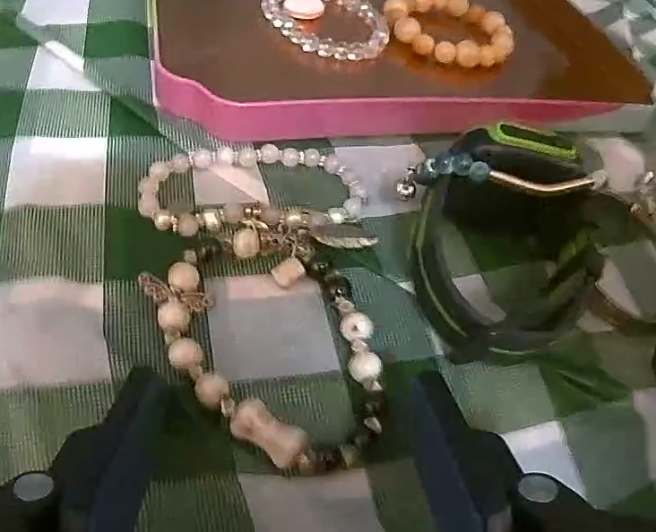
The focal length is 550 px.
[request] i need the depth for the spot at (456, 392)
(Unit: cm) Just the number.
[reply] 14.3
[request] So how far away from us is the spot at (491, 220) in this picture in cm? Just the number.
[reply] 16.8
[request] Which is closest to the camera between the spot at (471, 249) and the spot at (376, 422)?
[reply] spot at (376, 422)
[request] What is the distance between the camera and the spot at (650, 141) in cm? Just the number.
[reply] 24.1
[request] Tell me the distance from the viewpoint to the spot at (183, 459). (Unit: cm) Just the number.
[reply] 11.7
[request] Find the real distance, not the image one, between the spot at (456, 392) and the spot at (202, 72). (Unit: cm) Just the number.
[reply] 14.8
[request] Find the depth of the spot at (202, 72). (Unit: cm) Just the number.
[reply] 20.0
